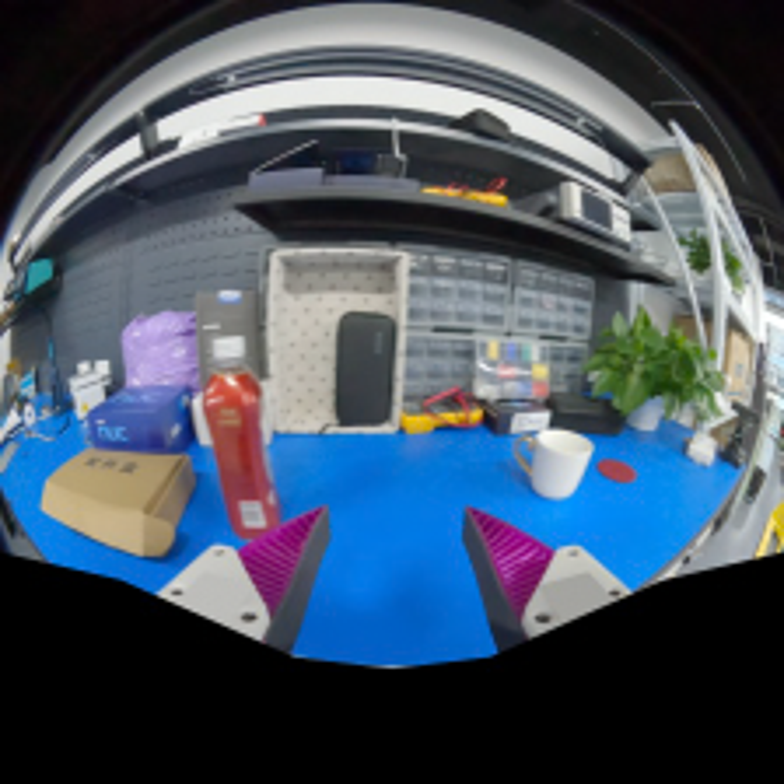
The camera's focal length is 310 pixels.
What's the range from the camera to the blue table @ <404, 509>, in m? Approx. 0.378m
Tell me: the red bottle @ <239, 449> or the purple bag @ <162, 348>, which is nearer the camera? The red bottle
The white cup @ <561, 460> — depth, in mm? Approx. 354mm
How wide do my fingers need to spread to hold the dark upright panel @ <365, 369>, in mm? Approx. 105mm
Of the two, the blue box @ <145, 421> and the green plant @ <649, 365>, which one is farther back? The green plant
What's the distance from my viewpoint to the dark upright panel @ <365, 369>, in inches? Approx. 22.4in
